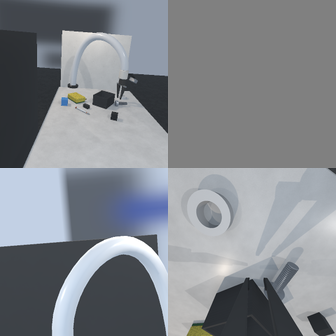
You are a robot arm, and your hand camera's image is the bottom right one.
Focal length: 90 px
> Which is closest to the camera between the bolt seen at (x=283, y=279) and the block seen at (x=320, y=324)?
the bolt
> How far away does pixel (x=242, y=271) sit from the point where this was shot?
approximately 17.7cm
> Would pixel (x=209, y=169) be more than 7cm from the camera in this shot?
yep
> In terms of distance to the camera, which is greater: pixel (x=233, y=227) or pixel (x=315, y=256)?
pixel (x=315, y=256)
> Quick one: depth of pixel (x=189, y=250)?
approximately 15.6cm
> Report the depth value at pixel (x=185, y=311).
approximately 24.6cm
